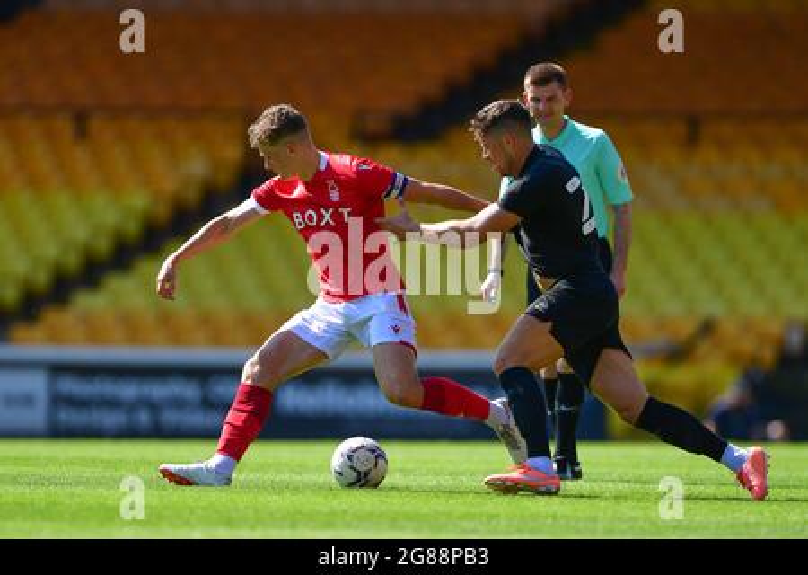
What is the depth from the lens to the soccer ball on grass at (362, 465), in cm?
1867.2
